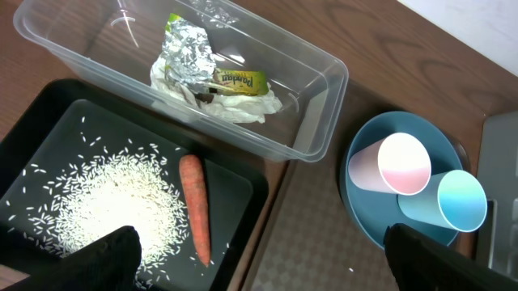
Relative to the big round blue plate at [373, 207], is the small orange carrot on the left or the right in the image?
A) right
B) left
B

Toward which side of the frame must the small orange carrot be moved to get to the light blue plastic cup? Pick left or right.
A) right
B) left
A

